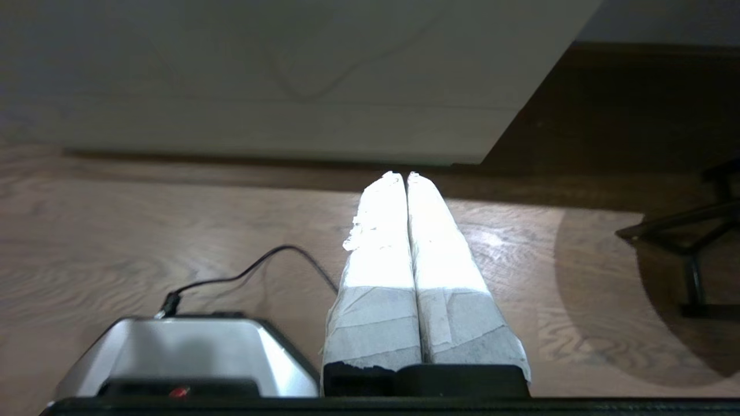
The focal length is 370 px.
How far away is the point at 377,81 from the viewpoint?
1.758 ft

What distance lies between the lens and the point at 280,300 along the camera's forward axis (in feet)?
2.84

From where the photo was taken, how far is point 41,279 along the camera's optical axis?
0.89 meters

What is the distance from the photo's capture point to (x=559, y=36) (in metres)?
0.42

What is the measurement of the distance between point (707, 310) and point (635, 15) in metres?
0.70

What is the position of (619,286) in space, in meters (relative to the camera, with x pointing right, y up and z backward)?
(0.583, -0.183, -0.849)

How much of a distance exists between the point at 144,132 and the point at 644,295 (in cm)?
117.1

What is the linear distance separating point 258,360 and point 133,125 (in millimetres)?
528

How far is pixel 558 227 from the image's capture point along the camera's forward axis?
2.906 ft

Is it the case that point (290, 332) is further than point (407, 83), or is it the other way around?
point (290, 332)

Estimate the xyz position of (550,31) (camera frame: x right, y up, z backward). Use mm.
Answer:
(205, 200, -414)

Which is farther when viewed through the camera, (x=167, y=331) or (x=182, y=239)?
(x=182, y=239)

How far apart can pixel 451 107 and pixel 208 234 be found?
656mm

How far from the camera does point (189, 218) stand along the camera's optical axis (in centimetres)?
92.2

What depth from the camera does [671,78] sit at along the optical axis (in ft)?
3.19

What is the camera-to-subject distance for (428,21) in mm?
412

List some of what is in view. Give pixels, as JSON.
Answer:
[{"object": "black cable", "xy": [248, 268]}]
